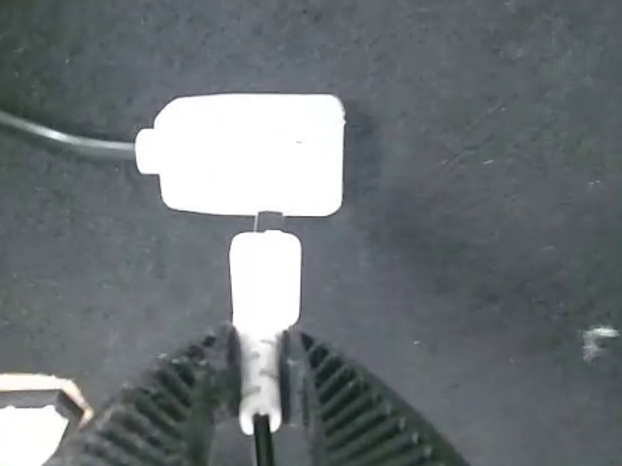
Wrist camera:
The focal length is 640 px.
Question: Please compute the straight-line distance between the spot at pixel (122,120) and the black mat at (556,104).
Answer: 12.1 cm

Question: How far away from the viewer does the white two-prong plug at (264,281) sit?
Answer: 12.9 cm

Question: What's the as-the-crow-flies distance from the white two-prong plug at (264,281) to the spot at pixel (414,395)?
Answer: 11.2 cm

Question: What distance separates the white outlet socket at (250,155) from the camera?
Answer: 16.8 cm

